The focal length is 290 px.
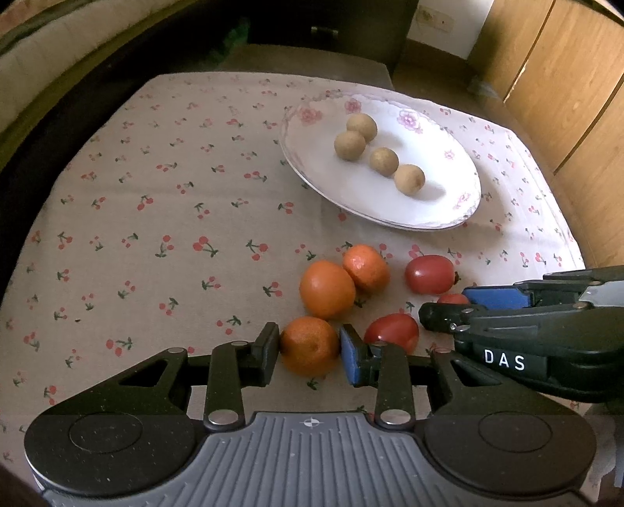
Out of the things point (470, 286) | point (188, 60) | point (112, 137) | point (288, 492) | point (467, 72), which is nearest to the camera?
point (288, 492)

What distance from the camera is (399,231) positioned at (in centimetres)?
22.3

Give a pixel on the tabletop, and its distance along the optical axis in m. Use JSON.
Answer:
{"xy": [156, 218], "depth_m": 0.195}

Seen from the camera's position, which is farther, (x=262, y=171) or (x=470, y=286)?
(x=262, y=171)

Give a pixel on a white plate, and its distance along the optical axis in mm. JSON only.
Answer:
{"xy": [448, 203], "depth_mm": 232}

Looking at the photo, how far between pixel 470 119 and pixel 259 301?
391 mm

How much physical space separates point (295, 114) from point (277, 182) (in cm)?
6.9

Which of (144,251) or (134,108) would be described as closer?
(144,251)

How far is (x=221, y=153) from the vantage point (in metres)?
0.24

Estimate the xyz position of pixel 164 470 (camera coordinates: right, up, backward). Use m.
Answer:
(-0.028, -0.040, -0.040)

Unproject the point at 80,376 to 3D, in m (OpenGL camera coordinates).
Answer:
(-0.146, -0.071, -0.131)

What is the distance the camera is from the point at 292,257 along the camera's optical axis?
7.86 inches

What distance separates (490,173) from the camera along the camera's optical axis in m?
0.29

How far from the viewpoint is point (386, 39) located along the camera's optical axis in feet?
2.44

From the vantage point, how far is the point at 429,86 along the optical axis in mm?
970

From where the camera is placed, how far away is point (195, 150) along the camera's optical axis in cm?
23.7

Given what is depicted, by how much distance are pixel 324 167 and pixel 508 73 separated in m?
1.14

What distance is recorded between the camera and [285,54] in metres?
0.40

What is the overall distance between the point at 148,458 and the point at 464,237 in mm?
263
